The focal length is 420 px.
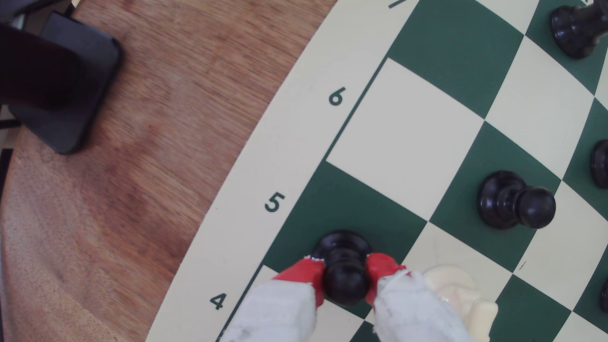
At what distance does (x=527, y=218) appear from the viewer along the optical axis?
95 millimetres

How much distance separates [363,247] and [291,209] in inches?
0.95

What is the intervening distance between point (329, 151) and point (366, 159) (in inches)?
0.44

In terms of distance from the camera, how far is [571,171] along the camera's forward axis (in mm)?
120

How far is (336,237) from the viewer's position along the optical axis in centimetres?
12.0

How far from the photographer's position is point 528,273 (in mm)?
121

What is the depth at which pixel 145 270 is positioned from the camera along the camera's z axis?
0.13m

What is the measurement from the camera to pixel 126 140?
0.13 metres

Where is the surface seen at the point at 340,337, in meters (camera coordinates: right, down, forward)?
(0.011, 0.053, 0.124)

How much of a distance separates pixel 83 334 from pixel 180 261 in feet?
0.20

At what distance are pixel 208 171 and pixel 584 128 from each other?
0.13 m

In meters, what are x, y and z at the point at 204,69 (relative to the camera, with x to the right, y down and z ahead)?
(-0.032, -0.032, 0.126)

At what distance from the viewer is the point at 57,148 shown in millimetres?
124

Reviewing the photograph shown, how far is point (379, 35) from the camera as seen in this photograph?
0.402 feet

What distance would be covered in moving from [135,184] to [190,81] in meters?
0.04

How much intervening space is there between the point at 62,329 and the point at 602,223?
220 mm

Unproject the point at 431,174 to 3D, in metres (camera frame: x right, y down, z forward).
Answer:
(0.038, 0.001, 0.122)

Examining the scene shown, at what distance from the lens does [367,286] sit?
0.10m
